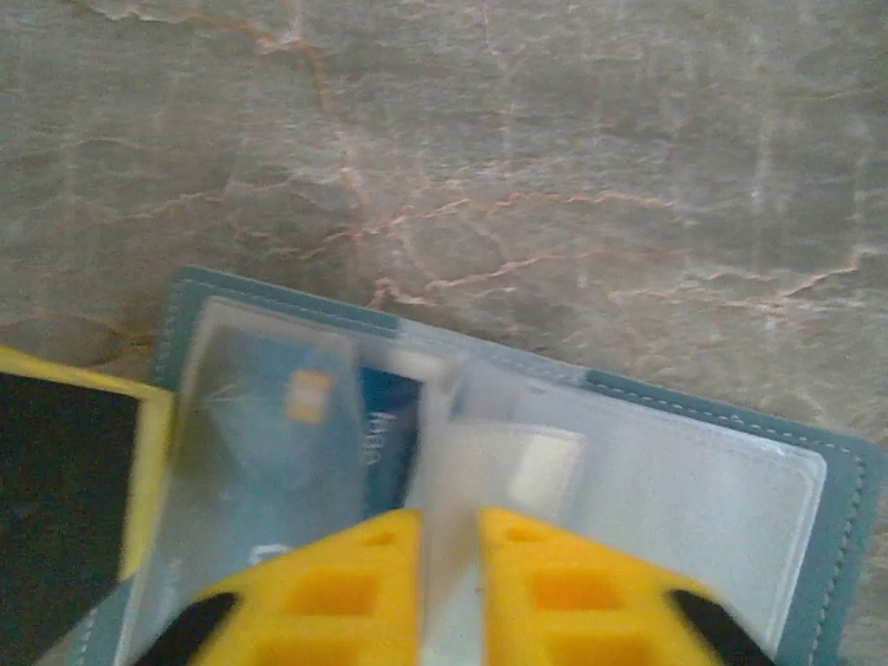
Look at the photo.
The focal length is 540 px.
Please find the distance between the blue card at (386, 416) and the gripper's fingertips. 3.7 cm
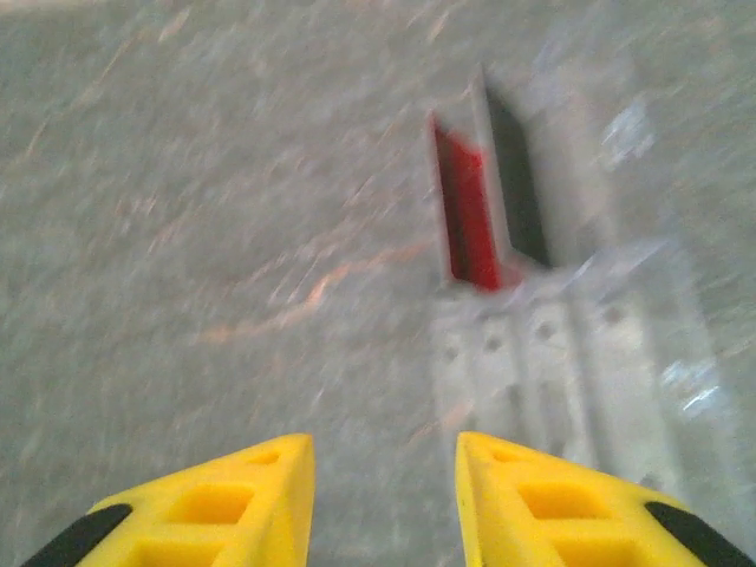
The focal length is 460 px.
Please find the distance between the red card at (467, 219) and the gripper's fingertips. 15.5 cm
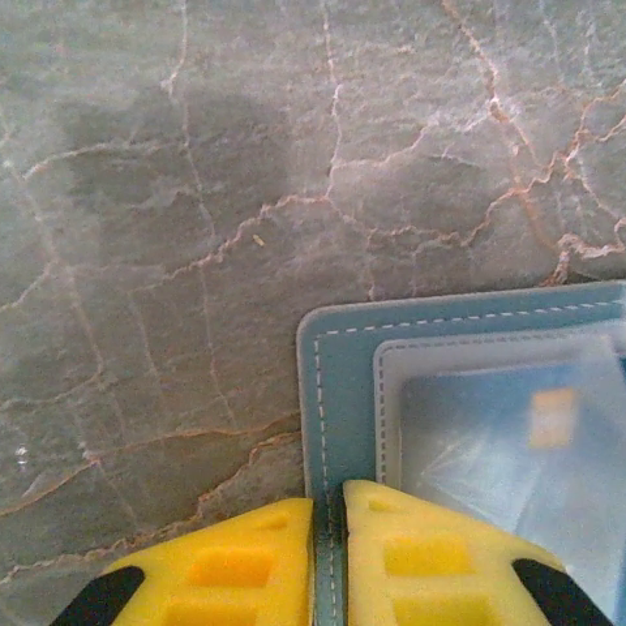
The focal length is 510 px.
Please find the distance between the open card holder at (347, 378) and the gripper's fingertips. 2.5 cm
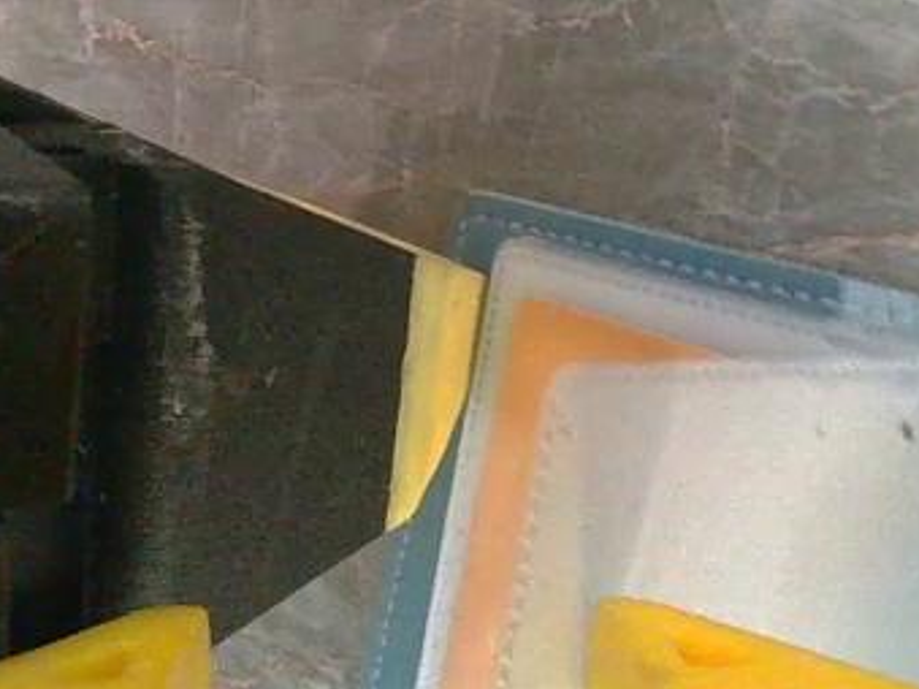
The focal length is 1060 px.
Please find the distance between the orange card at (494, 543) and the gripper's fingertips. 7.2 cm
